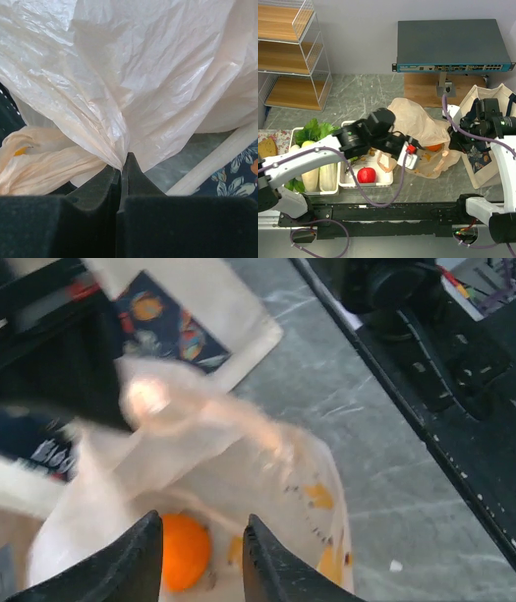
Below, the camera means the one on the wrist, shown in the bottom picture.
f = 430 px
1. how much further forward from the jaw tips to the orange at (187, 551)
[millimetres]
128
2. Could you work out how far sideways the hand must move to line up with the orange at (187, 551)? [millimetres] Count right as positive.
-29
